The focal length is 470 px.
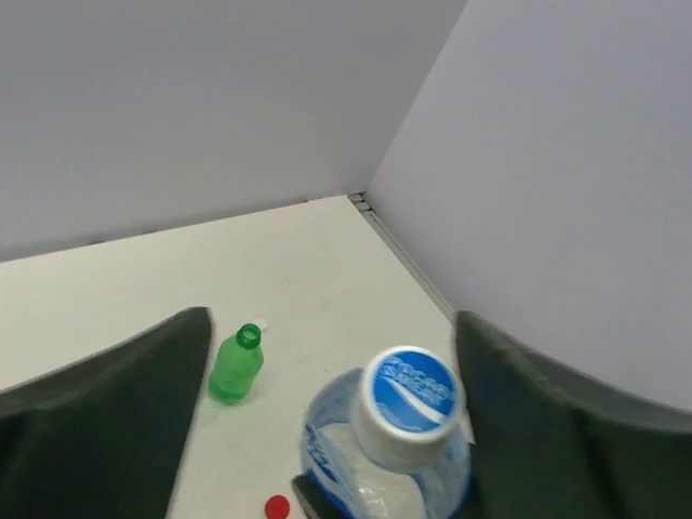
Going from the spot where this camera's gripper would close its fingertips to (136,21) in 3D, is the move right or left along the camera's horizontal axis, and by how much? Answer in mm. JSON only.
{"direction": "left", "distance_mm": 240}

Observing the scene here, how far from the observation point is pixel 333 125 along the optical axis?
2.973ft

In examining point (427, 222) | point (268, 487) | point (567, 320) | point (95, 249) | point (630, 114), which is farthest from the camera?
point (427, 222)

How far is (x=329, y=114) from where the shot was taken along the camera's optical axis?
34.34 inches

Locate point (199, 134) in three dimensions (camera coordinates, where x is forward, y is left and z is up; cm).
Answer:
(73.1, 22.8, 19.5)

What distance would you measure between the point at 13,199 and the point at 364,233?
0.648 metres

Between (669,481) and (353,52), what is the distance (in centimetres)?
82.6

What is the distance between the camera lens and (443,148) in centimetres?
97.2

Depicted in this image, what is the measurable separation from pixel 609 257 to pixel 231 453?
2.185 feet

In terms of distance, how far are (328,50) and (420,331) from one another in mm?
532

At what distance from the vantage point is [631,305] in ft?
2.496

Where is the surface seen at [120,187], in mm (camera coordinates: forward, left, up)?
(720, 347, 111)

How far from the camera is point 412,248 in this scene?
1.092 m

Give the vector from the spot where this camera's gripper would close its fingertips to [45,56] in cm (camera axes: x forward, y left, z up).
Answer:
(37.1, 33.0, 24.5)

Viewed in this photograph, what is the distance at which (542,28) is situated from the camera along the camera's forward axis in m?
0.776

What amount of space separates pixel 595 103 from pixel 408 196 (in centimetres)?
42.9

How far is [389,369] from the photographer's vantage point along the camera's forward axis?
134 millimetres

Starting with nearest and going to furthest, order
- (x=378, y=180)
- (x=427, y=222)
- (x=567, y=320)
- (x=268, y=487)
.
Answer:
(x=268, y=487)
(x=567, y=320)
(x=427, y=222)
(x=378, y=180)

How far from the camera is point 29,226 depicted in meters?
0.676

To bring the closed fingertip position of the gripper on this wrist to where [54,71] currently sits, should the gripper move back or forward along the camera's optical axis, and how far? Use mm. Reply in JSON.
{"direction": "forward", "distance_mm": 387}

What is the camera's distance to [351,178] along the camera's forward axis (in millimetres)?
1091

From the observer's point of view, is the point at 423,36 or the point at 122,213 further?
the point at 423,36

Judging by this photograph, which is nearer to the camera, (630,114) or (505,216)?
(630,114)

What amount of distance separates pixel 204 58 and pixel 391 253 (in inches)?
22.04

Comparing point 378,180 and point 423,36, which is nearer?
point 423,36

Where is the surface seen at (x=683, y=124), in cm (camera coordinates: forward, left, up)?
(66.1, -48.3, 19.2)

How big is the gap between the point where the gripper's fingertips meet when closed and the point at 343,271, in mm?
795
